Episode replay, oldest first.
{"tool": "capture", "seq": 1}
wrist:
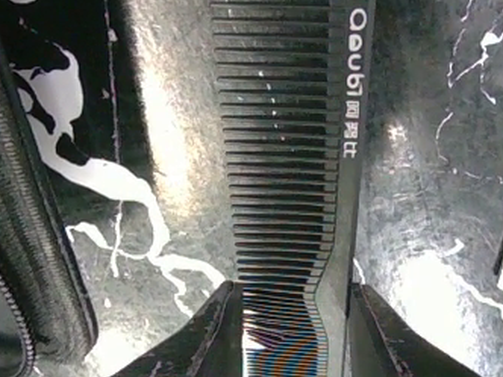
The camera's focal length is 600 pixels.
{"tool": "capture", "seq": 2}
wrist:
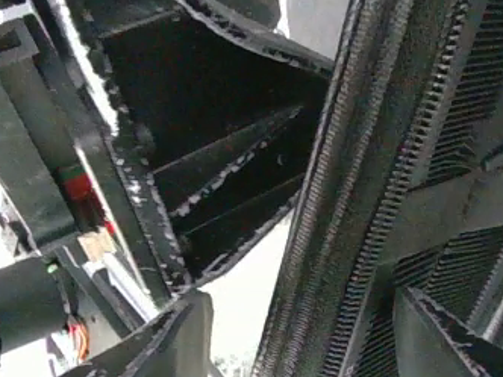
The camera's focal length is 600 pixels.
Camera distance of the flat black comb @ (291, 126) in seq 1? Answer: 0.118 m
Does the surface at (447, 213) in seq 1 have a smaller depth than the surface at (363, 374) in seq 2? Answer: nope
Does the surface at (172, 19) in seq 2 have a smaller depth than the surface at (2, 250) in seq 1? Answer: yep
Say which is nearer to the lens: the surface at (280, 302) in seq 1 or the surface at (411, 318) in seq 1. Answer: the surface at (280, 302) in seq 1
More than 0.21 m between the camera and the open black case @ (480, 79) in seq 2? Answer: nope
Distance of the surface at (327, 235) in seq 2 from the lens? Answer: 0.117 m
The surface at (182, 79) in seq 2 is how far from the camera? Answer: 0.125 m
